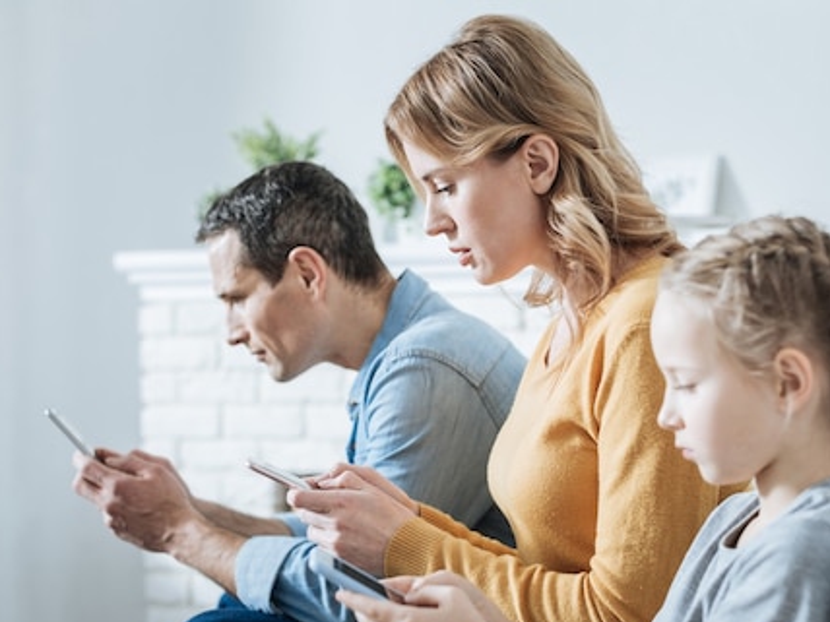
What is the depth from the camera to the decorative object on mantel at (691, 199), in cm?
353.5
